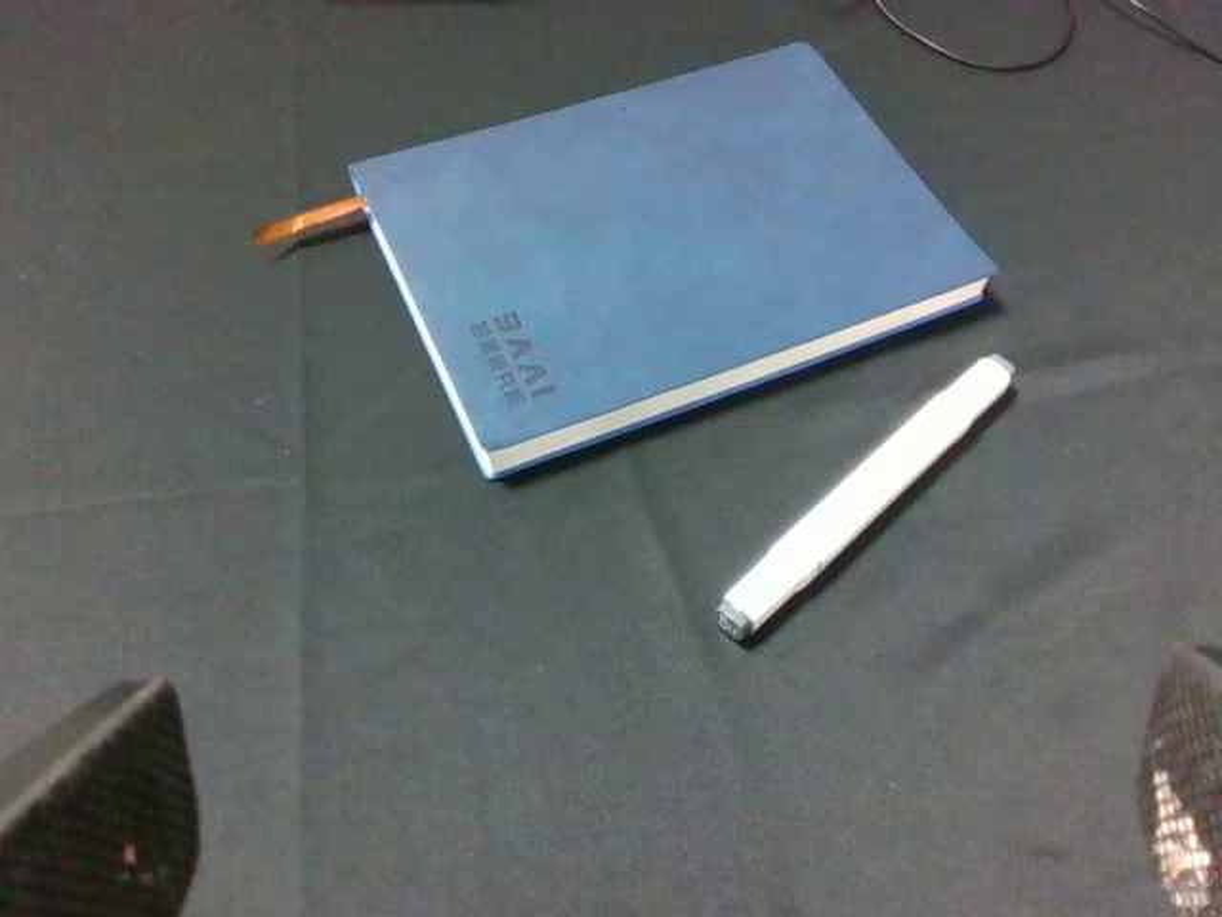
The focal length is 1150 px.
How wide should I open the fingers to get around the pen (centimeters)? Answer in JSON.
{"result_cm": 1.8}
